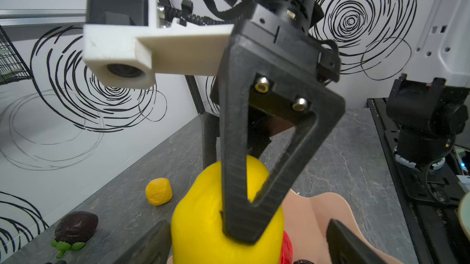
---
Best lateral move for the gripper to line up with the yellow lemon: left.
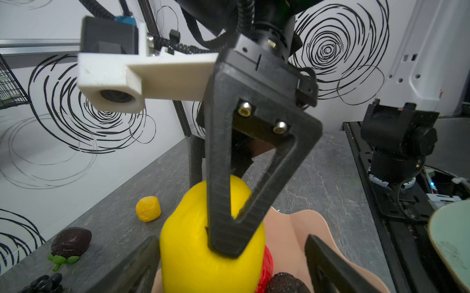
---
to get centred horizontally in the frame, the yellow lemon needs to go right.
